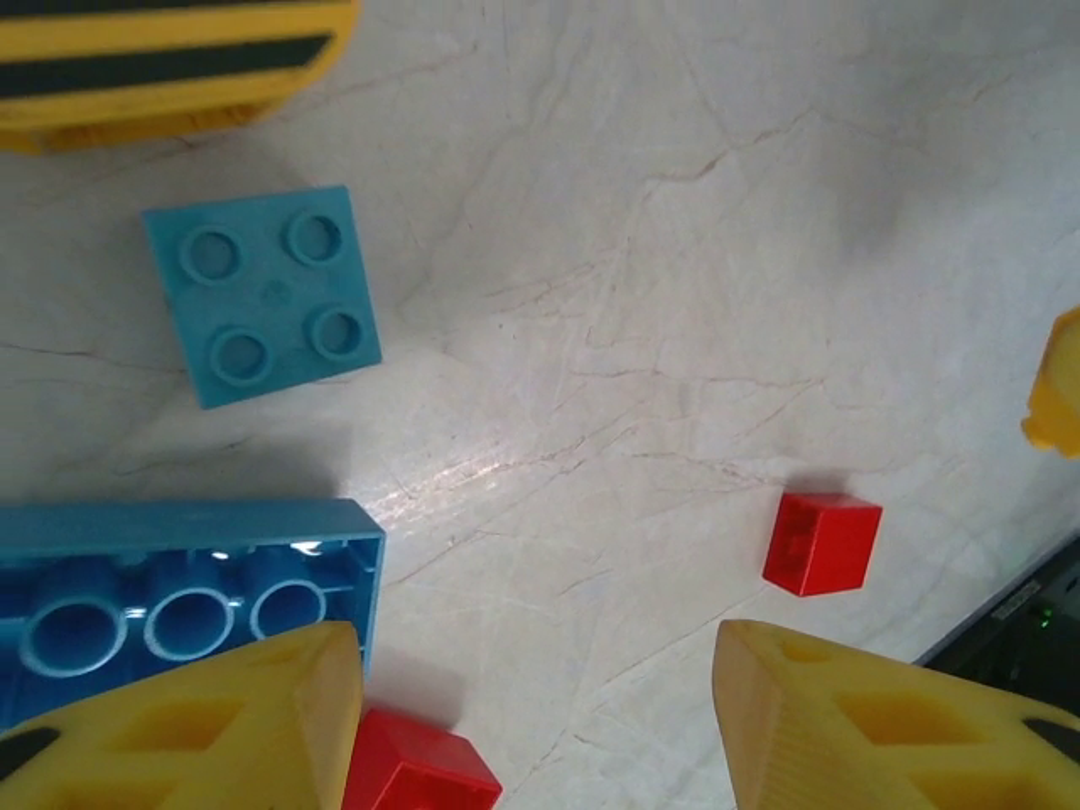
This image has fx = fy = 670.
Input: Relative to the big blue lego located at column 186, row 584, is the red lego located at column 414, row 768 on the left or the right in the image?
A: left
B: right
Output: B
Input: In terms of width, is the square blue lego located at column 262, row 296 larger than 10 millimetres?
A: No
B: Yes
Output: B
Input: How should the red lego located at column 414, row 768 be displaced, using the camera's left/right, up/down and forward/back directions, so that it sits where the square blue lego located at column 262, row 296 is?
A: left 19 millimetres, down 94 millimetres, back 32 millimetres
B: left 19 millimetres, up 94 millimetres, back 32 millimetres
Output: B
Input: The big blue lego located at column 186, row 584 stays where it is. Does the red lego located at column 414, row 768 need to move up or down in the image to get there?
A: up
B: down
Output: A
